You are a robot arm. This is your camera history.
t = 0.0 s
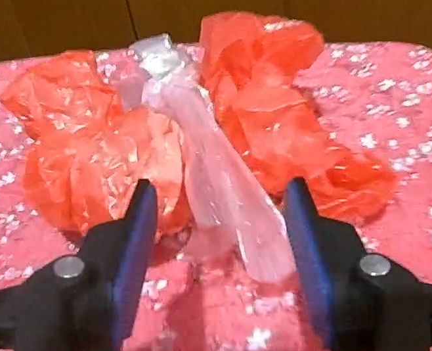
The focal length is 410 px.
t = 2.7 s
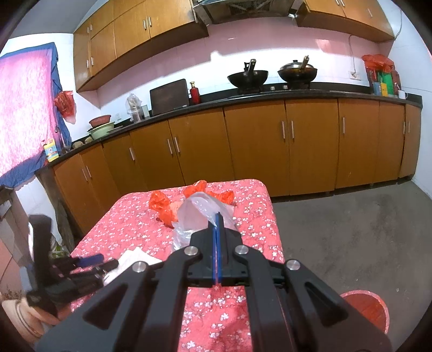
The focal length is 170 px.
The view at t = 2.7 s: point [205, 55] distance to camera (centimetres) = 127.0
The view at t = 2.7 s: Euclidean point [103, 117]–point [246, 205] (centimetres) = 189.1
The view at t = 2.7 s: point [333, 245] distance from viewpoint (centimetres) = 69.2
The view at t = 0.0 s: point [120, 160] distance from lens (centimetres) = 16.7
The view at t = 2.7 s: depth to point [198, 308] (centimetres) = 19.2
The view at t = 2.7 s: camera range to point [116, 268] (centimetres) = 20.5
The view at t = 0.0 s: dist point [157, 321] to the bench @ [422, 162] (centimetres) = 15.9
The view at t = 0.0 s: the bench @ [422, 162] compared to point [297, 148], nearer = point [297, 148]
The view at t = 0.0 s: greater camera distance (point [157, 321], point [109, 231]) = point [157, 321]
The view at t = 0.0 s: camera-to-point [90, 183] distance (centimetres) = 16.5
